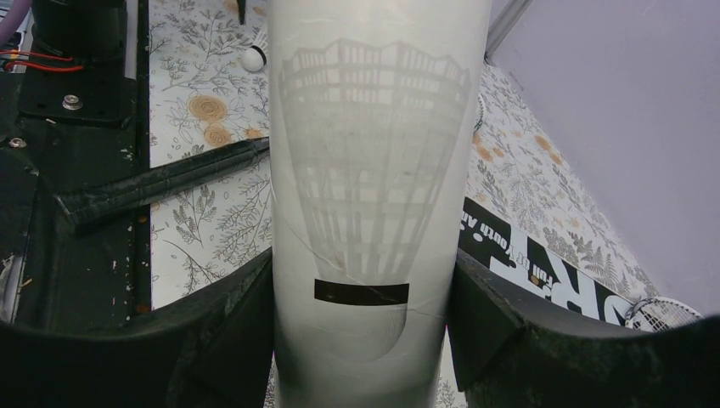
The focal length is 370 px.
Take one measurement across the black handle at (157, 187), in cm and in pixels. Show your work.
Actual size ≈ 16.3 cm
Opposite edges: (66, 215), (259, 158)
Apparent size = √((259 − 66)² + (215 − 158)²) = 201 px
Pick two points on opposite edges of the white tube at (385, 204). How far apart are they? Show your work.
Actual size ≈ 5.2 cm
Opposite edges: (272, 204), (462, 204)
Apparent size = 462 − 272 = 190 px
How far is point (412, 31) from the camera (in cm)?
8.0
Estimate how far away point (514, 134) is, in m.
0.675
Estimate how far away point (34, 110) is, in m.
0.296
